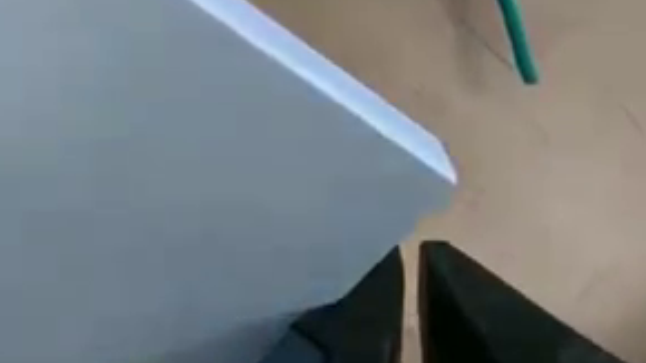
When the spot at (638, 194) and the spot at (517, 357) are compared by camera distance, the farther is the spot at (638, 194).
The spot at (602, 154) is at a depth of 5.3 in.
Taking depth into account, the spot at (602, 154) and the spot at (517, 357) are 3.0 in apart.
Relative to the camera, the spot at (497, 228) sits at a depth of 5.5 in.
